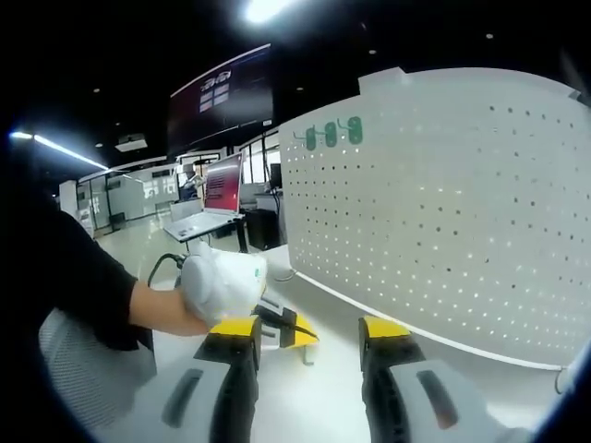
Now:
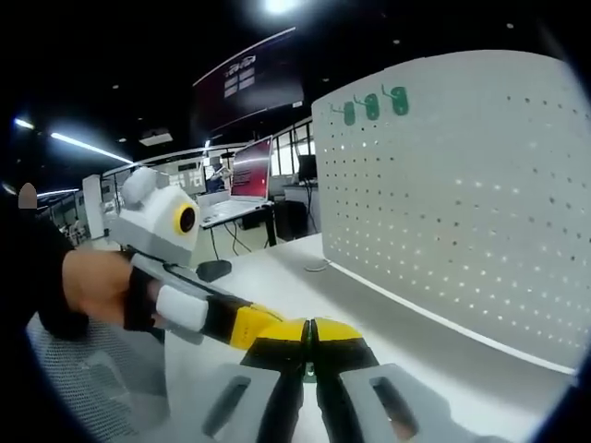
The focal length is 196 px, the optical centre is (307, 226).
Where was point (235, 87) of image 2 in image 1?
[210, 102]
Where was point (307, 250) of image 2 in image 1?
[277, 261]
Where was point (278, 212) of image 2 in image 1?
[250, 221]
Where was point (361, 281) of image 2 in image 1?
[324, 289]
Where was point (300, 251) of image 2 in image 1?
[270, 261]
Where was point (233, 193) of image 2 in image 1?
[206, 205]
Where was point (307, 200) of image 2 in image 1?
[277, 210]
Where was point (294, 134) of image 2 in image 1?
[266, 141]
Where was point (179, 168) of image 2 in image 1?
[153, 175]
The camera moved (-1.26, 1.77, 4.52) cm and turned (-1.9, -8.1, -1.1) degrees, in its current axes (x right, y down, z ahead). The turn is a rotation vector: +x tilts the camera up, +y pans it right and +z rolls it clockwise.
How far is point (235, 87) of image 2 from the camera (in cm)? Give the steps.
In image 1: (210, 102)
Lens distortion: too large to triangulate
Depth ≈ 57.1 cm
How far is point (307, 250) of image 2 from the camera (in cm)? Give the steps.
In image 1: (277, 261)
Lens distortion: small
Without the rotation = (277, 261) rotated by (1.9, 8.1, 1.1) degrees = (304, 254)
Disparity in y = 254 - 250 = 4 px, too small to triangulate
Depth ≈ 53.9 cm
